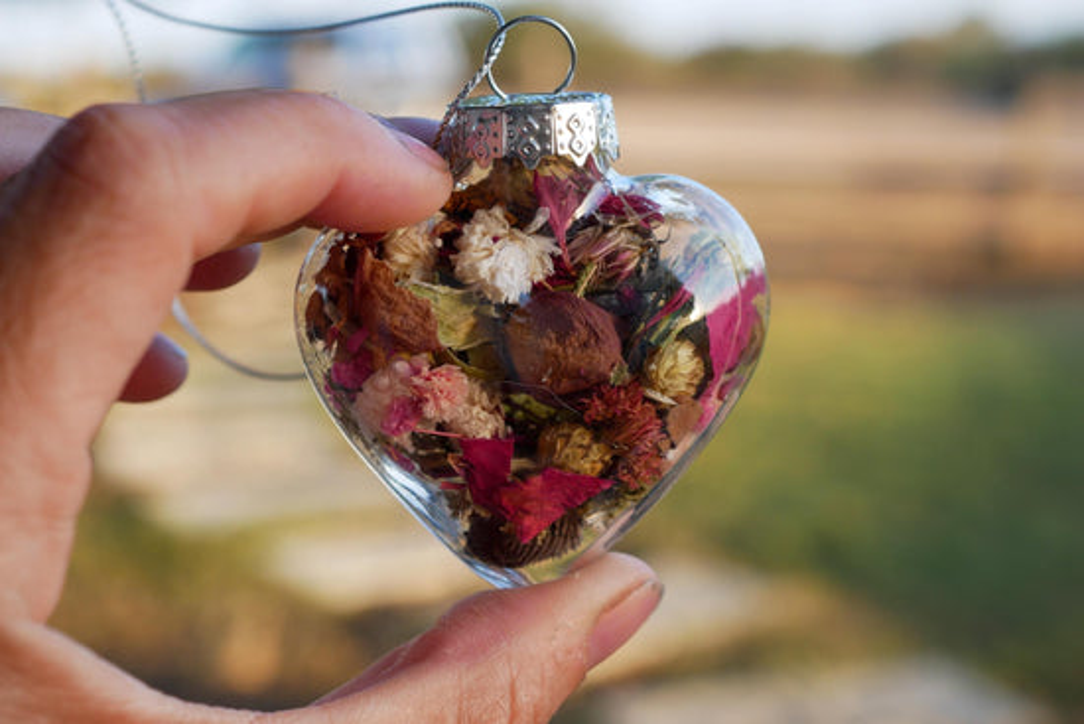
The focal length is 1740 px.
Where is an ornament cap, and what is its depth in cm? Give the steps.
Location: (533, 131)
Endpoints: (446, 137), (615, 125)
Apparent size = √((615 - 446)² + (137 - 125)²) = 169 px
Actual size ≈ 2.5 cm
Distance = focal length × actual size / apparent size = 1740 × 2.5 / 169 = 25.7 cm
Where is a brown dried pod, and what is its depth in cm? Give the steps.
Location: (562, 342)
Endpoints: (505, 328), (621, 358)
Apparent size = √((621 - 505)² + (358 - 328)²) = 120 px
Actual size ≈ 1.7 cm
Distance = focal length × actual size / apparent size = 1740 × 1.7 / 120 = 24.6 cm
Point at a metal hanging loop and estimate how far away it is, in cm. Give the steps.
Location: (501, 42)
Endpoints: (485, 54), (574, 48)
Apparent size = √((574 - 485)² + (54 - 48)²) = 89 px
Actual size ≈ 1.3 cm
Distance = focal length × actual size / apparent size = 1740 × 1.3 / 89 = 25.4 cm
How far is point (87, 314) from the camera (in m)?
0.21
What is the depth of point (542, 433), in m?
0.25
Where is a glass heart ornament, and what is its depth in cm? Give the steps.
Location: (537, 338)
Endpoints: (410, 511), (651, 176)
Apparent size = √((651 - 410)² + (511 - 176)²) = 413 px
Actual size ≈ 6.0 cm
Distance = focal length × actual size / apparent size = 1740 × 6.0 / 413 = 25.3 cm
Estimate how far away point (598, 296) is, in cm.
25.0
